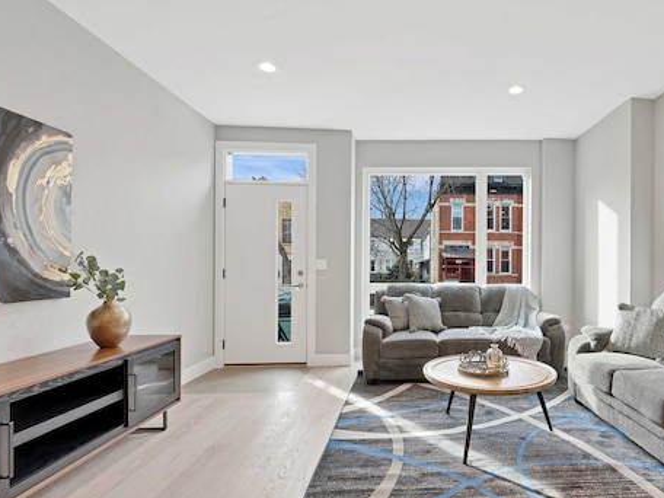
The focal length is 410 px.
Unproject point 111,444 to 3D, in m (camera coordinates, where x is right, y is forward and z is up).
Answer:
(-1.28, 2.42, -1.15)

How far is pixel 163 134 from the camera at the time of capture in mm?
3659

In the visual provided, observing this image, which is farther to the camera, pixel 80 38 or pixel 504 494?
pixel 80 38

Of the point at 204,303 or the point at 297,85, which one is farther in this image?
the point at 204,303

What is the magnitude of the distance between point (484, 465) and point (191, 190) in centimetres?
348

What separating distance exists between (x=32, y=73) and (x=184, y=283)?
203cm

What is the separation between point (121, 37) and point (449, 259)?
396 cm

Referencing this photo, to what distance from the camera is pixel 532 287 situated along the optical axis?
4810 mm

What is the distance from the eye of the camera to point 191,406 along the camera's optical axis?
3308 mm

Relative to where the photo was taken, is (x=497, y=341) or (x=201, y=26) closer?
(x=201, y=26)

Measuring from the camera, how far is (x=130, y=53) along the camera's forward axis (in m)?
3.10

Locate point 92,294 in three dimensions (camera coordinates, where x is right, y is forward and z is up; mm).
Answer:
(-1594, 2817, -314)

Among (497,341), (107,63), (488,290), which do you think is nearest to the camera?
(107,63)

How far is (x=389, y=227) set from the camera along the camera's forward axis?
5.20m

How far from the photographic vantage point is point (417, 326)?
418cm

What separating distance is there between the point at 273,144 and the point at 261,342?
2.23 meters

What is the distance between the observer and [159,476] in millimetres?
2238

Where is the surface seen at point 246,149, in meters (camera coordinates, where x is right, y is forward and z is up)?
(-0.94, 4.67, 1.11)

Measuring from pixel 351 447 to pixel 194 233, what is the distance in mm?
2663

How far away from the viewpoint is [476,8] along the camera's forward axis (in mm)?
2381

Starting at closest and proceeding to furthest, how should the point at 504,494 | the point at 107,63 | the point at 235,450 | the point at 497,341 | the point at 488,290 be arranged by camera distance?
the point at 504,494 < the point at 235,450 < the point at 107,63 < the point at 497,341 < the point at 488,290

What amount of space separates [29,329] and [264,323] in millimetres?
2440

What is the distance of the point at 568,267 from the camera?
15.3 feet
